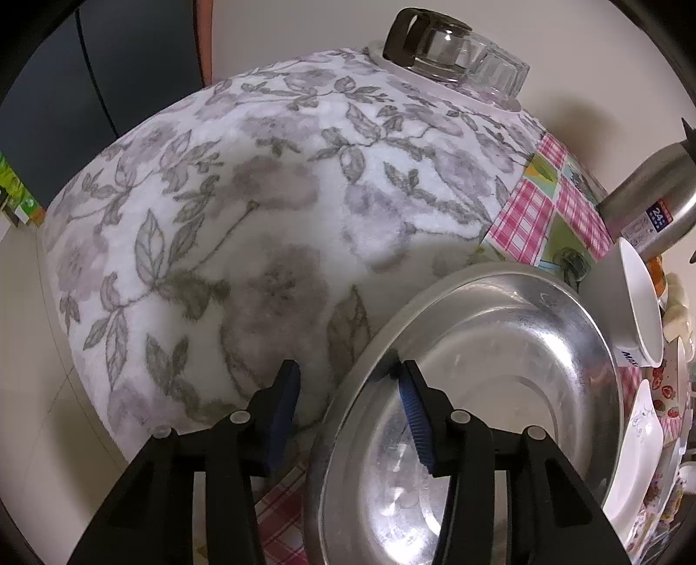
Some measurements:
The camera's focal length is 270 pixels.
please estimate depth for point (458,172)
Maybe 19.4 cm.
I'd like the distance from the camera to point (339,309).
The camera is 13.8 cm from point (339,309).
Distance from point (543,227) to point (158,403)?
I get 31.8 cm.
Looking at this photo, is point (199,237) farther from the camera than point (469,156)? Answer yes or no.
No.
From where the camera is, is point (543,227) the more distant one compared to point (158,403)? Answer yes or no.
Yes.
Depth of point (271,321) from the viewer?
It's roughly 12.9 cm from the lens.
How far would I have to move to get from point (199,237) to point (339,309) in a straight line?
Approximately 9.3 cm.
